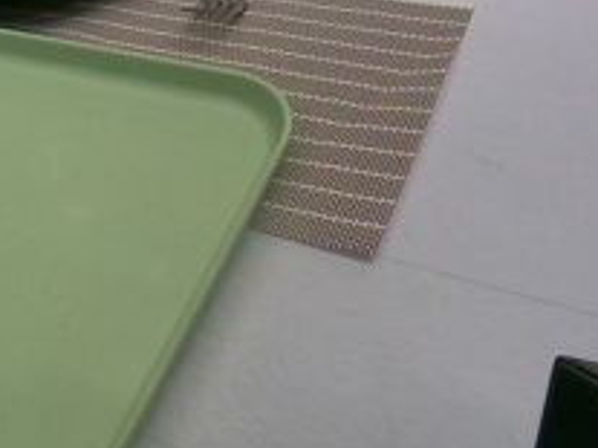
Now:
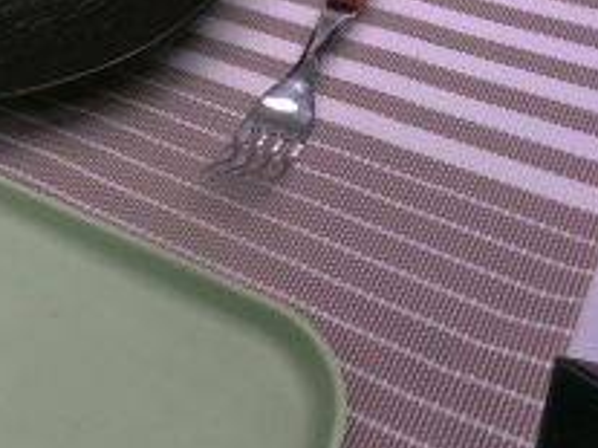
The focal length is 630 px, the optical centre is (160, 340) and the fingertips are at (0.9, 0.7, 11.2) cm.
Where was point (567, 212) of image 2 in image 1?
[439, 10]
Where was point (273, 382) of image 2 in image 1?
[243, 126]
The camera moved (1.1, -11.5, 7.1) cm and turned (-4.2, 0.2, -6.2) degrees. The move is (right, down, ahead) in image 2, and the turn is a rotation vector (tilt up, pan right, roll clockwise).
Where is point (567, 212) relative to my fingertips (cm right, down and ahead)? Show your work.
In image 1: (439, 10)
Lens distortion: small
With the camera's turn undone = (439, 10) rotated by (4.2, -0.2, 6.2) degrees = (486, -17)
Disparity in y = -17 − 212 = -229 px
Pixels from centre = -17 − 340 = -357 px
Depth = (focal length × move down − pixels from centre × move ahead) / disparity = (630 × (-11.5) − (-357) × 7.1) / (-229) = (-7245 − (-2534.7)) / (-229) = -4710.3 / (-229) = 20.6 cm
Right of the camera = (x − centre x) × depth / focal length = (567 − 160) × 20.6 / 630 = 13.3 cm
Down from the camera = (y − centre y) × depth / focal length = (212 − 340) × 20.6 / 630 = -4.2 cm
Offset = (right, down, depth) − fingertips = (13.3, -4.2, 20.6) − (0.9, 0.7, 11.2) = (12.4, -4.9, 9.4) cm
Between the fingers? no
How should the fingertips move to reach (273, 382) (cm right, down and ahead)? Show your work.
In image 1: (243, 126)
Lens distortion: small
With the camera's turn undone = (243, 126) rotated by (4.2, -0.2, 6.2) degrees = (269, 84)
Disparity in y = 84 − 382 = -298 px
Pixels from centre = 84 − 340 = -256 px
Depth = (focal length × move down − pixels from centre × move ahead) / disparity = (630 × (-11.5) − (-256) × 7.1) / (-298) = (-7245 − (-1817.6)) / (-298) = -5427.4 / (-298) = 18.2 cm
Right of the camera = (x − centre x) × depth / focal length = (273 − 160) × 18.2 / 630 = 3.3 cm
Down from the camera = (y − centre y) × depth / focal length = (382 − 340) × 18.2 / 630 = 1.2 cm
Offset = (right, down, depth) − fingertips = (3.3, 1.2, 18.2) − (0.9, 0.7, 11.2) = (2.4, 0.5, 7.0) cm
Between the fingers? no
